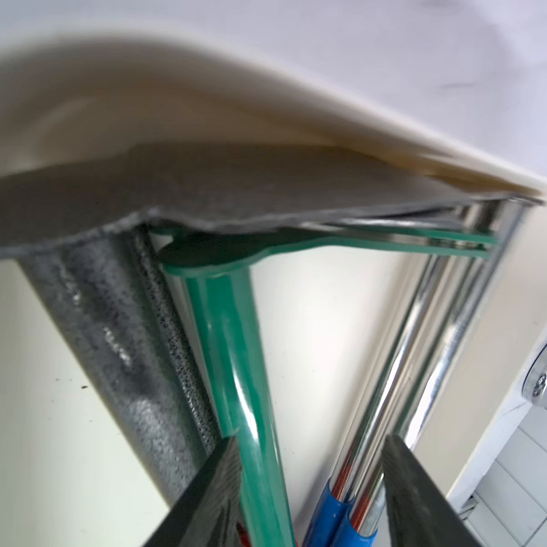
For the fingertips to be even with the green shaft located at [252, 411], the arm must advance 2.8cm.
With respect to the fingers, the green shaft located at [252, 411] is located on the left.
